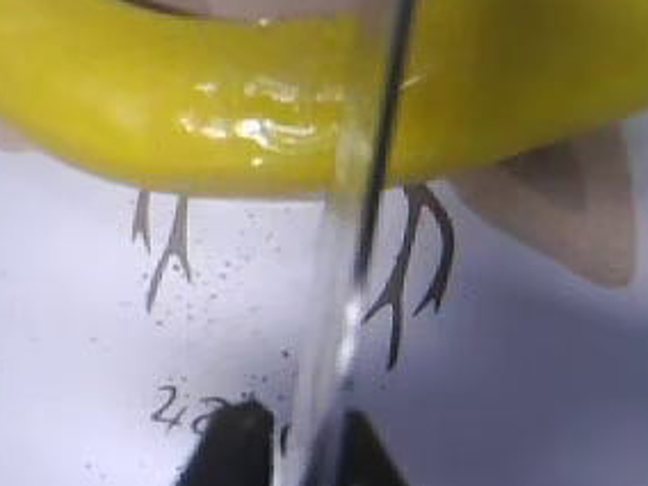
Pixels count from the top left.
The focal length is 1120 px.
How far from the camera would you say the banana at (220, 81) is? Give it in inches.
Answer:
8.0 inches.
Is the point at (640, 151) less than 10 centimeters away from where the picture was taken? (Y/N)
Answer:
N.
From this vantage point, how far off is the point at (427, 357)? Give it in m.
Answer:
0.235 meters.
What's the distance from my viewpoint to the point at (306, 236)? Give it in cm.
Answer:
23.6 centimeters.
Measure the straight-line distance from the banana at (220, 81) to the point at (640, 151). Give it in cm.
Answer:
8.9 centimeters.
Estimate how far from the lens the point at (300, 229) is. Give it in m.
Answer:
0.236 meters.
